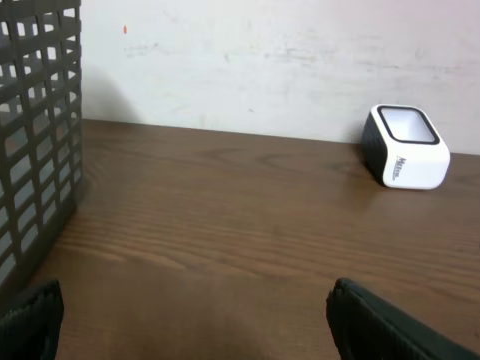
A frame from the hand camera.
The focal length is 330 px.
The gap from the gripper tips to the grey basket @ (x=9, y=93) is around 189 mm.
